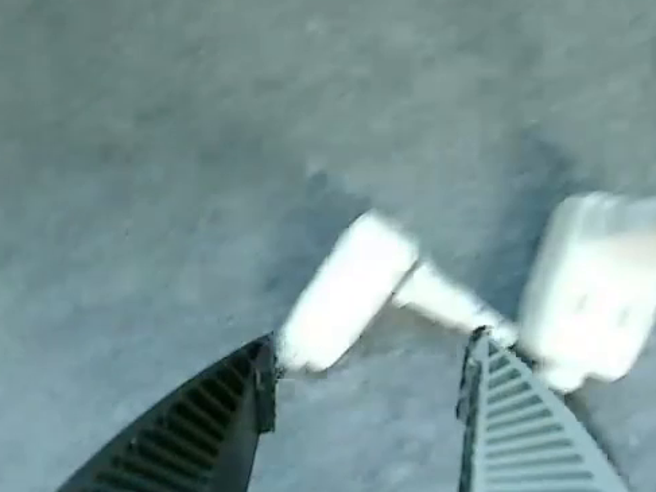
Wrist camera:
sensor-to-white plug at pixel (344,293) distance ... 7.3 inches.
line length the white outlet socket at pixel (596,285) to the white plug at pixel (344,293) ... 3.1 inches.
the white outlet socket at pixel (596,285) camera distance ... 7.7 inches.
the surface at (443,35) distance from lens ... 8.2 inches.
